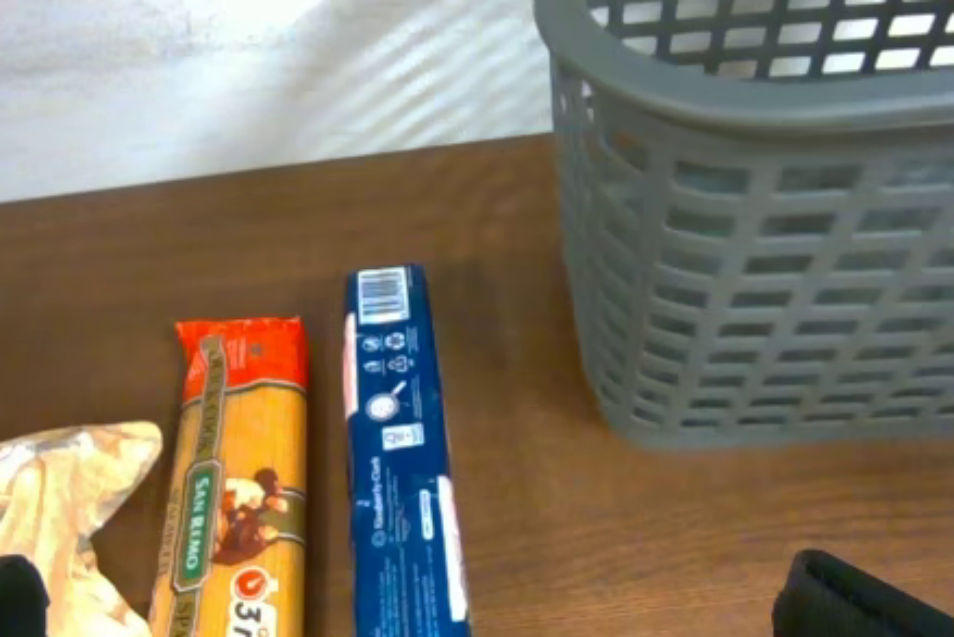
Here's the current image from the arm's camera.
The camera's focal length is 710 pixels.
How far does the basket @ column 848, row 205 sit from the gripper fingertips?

22.5 centimetres

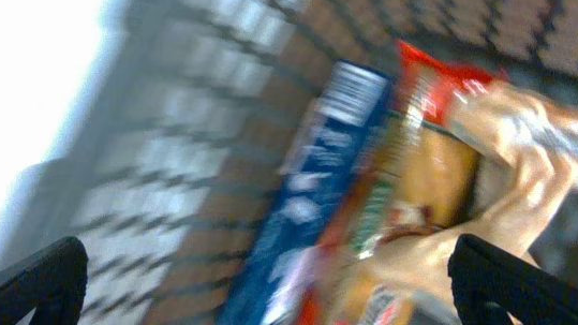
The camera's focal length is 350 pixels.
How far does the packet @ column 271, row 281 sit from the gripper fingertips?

22.6 centimetres

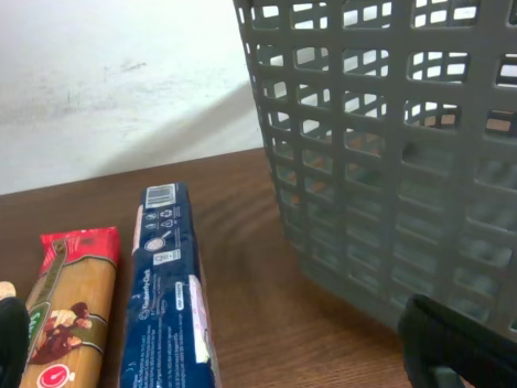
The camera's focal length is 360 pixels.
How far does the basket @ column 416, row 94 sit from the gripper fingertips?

13.6 centimetres

